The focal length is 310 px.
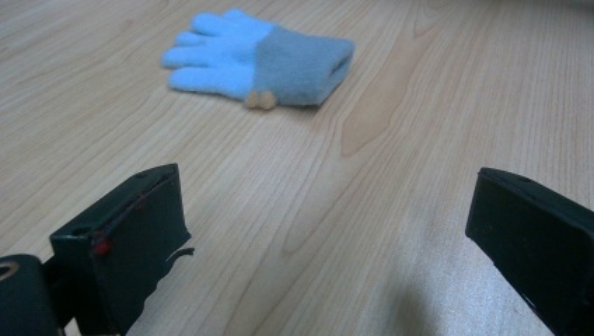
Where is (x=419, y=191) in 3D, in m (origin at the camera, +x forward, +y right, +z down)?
(0.140, 0.056, 0.010)

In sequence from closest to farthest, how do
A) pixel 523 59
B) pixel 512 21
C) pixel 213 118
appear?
pixel 213 118, pixel 523 59, pixel 512 21

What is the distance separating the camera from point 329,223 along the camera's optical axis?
132 millimetres

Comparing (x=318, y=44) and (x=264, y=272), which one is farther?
(x=318, y=44)

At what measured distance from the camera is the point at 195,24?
223 mm

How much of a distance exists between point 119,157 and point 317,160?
0.10m

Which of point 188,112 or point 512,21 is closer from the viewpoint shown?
point 188,112

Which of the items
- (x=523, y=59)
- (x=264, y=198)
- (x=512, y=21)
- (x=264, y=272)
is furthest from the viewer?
(x=512, y=21)

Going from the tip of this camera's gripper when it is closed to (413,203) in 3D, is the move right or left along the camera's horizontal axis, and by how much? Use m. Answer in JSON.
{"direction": "right", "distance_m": 0.043}

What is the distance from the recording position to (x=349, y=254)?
0.12 meters

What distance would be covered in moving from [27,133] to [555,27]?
1.180ft

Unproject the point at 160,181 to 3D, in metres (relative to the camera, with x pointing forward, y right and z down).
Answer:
(0.081, -0.036, 0.003)

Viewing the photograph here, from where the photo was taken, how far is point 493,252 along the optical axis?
3.24 inches

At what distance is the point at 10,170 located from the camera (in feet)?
0.52

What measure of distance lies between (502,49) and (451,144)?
10.5 cm

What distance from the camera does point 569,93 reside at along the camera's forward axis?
0.581ft

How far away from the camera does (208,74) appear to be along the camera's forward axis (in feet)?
0.62

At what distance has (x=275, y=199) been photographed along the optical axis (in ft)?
0.46

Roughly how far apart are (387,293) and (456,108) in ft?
0.38

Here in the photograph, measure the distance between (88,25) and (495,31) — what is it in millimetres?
326

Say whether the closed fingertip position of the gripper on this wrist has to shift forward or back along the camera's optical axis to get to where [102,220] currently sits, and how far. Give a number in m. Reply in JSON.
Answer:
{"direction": "back", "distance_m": 0.051}

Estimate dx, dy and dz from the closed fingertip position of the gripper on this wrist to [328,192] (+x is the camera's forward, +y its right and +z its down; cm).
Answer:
(2.8, 0.5, 0.4)

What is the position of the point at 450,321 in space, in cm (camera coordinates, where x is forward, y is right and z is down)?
(10.6, 5.4, 5.4)

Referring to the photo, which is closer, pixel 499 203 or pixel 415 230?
pixel 499 203

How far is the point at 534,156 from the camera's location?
0.15 metres

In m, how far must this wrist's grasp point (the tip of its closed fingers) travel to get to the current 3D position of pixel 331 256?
0.03

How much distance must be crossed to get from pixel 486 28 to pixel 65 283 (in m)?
0.28
